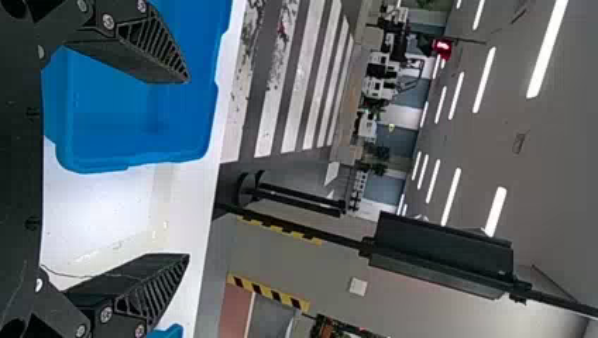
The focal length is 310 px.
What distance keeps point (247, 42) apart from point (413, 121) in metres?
12.61

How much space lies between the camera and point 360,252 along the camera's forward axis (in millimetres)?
1719

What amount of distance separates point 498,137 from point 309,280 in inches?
148.39

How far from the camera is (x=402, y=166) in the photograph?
45.833ft

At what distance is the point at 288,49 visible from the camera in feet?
9.79

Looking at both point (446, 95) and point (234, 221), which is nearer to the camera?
point (234, 221)

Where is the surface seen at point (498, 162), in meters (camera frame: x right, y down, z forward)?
(2.835, -0.075, 4.311)

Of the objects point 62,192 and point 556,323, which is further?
point 556,323

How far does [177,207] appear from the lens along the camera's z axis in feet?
1.92

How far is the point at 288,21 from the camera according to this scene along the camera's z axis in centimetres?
282.0

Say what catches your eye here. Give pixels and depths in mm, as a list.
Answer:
- bin (141, 113): 446 mm

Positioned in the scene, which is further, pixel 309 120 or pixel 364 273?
pixel 309 120

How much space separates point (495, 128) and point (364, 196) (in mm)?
9912

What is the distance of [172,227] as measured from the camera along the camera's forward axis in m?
0.58

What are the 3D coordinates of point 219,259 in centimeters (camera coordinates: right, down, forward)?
(-68.2, 78.6, 259.5)

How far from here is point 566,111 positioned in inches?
117.43

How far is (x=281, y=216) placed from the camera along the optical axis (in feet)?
9.09

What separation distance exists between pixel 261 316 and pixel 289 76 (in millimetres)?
3304
